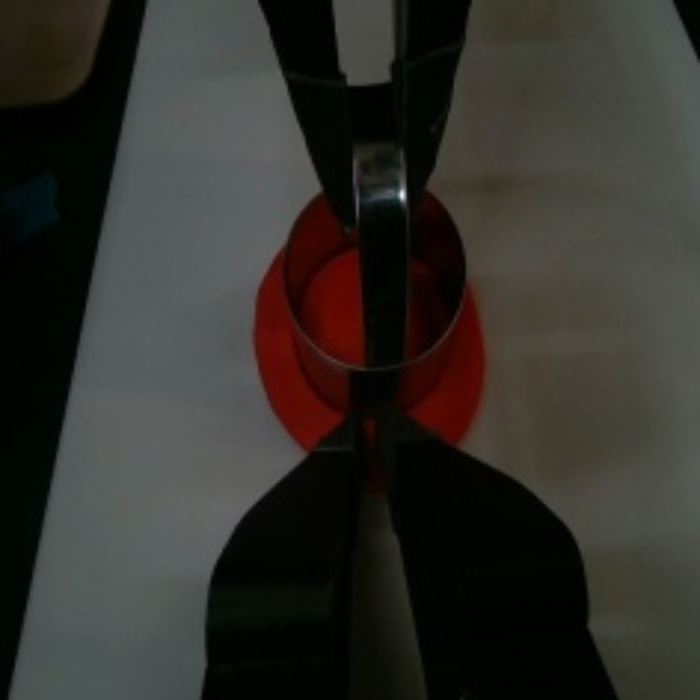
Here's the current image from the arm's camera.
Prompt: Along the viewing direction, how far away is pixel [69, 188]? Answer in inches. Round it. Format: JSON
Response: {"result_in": 8}

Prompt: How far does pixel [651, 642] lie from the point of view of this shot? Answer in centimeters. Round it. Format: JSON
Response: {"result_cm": 13}

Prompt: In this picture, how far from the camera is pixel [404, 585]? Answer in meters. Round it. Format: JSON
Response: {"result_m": 0.14}

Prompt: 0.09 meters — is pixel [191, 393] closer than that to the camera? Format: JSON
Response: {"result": false}

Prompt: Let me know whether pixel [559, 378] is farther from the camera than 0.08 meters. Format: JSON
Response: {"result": true}

